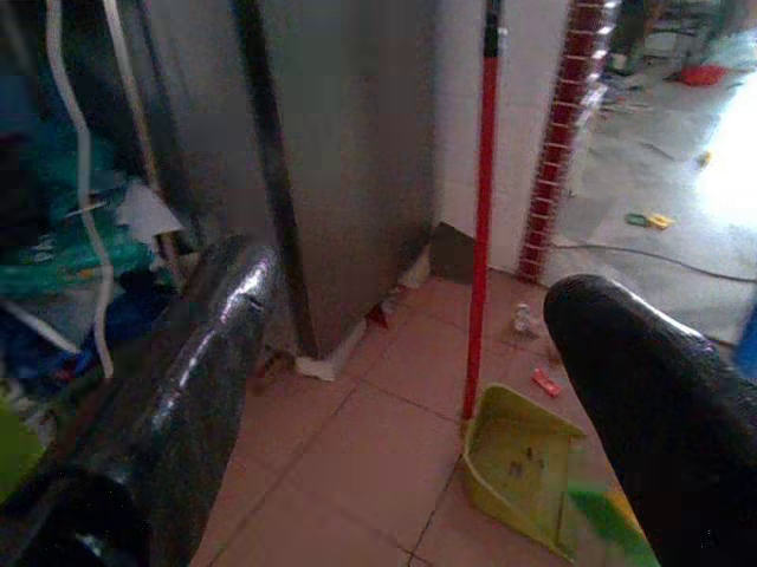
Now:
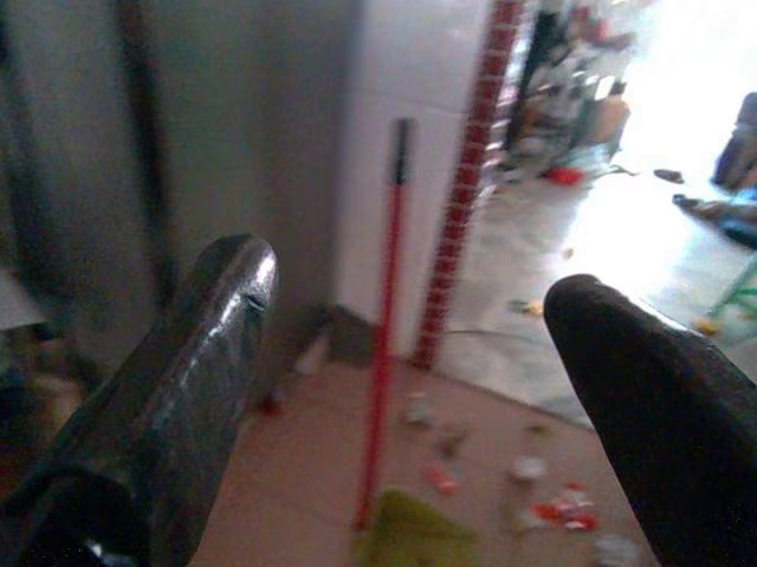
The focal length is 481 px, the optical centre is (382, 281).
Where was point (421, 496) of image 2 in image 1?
[526, 398]
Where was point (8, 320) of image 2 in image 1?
[156, 227]
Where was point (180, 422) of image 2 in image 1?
on the gripper
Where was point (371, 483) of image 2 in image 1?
[473, 374]
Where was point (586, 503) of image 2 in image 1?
hidden
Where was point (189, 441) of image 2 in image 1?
on the gripper
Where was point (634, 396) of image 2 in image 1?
on the gripper
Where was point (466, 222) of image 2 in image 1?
[571, 123]
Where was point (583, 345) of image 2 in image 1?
on the gripper
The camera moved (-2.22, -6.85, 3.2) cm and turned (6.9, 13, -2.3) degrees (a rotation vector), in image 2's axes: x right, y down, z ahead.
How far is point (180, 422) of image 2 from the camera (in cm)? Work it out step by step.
Same point in image 1: it moves with the camera, so can't triangulate
Estimated depth ≈ 6.1 cm
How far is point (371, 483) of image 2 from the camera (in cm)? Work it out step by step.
Same point in image 1: (473, 374)
Lens distortion: small
Corrected for the turn = (473, 374) rotated by (-6.9, -13, 2.3) degrees = (359, 435)
Disparity in y = 435 - 483 = -48 px
Pixels from centre = 435 - 281 = 154 px
Depth = (focal length × move down - pixels from centre × move ahead) / disparity = (481 × (-6.85) - 154 × 3.2) / (-48) = (-3294.85 - 492.8) / (-48) = -3787.65 / (-48) = 78.9 cm
